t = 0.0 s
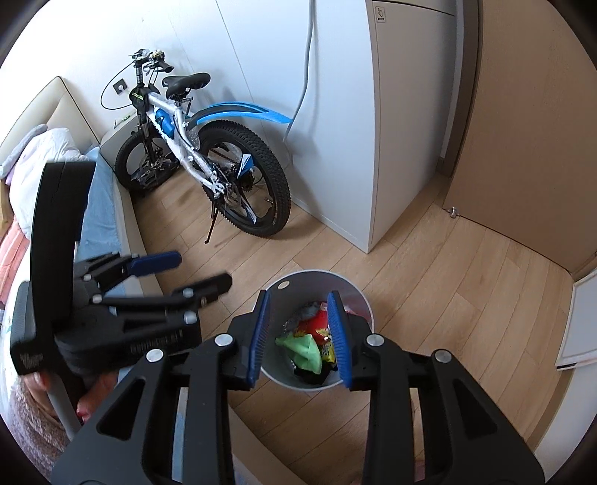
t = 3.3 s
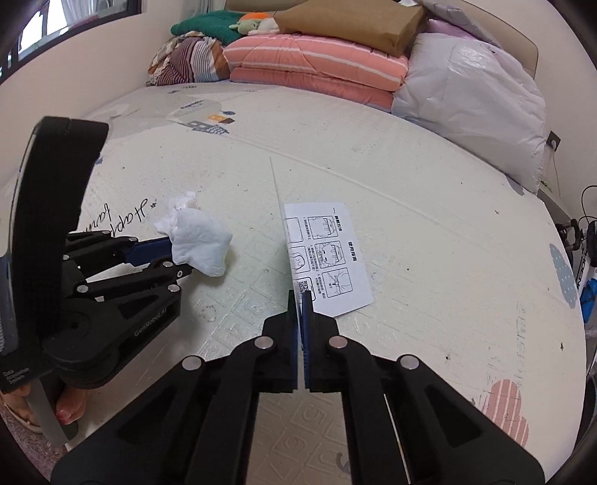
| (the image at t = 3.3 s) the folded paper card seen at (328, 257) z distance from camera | 0.163 metres. |
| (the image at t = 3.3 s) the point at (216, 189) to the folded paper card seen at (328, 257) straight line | 0.157 metres. |
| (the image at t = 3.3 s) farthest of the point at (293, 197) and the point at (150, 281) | The point at (293, 197). |
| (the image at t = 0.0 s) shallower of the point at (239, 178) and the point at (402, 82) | The point at (402, 82). |
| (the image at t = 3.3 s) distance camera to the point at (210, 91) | 0.570 metres. |
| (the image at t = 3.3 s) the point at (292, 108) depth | 0.444 metres. |
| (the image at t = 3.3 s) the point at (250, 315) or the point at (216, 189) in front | The point at (250, 315). |
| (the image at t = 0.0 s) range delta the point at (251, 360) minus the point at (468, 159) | -0.445 metres. |
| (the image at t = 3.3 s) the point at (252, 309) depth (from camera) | 0.165 metres. |
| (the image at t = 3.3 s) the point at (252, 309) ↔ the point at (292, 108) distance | 0.440 metres. |
